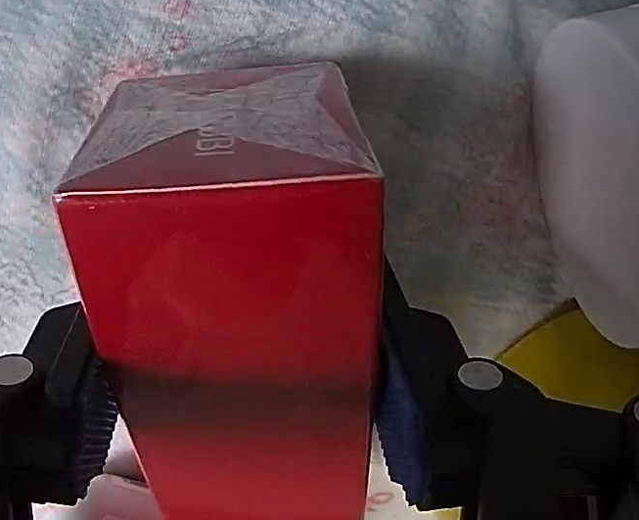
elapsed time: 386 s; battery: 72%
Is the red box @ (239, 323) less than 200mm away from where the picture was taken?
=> Yes
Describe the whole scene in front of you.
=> A red box with clear wrapping over its folded end stands between two black gripper fingers with dark bluish ribbed pads. Behind it is a pale, mottled cloth-like surface with hints of blue-green and pink. A smooth white object and part of a yellow object are on the right.
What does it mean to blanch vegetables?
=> Boil them briefly, then cool them in ice water.
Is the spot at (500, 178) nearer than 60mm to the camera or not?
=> No
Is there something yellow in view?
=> Yes, part of a yellow object is visible at the right.
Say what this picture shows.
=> The picture shows a shiny red box between the black fingers of a gripper, above a pale patterned surface with white and yellow objects nearby.
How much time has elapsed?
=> 386 s
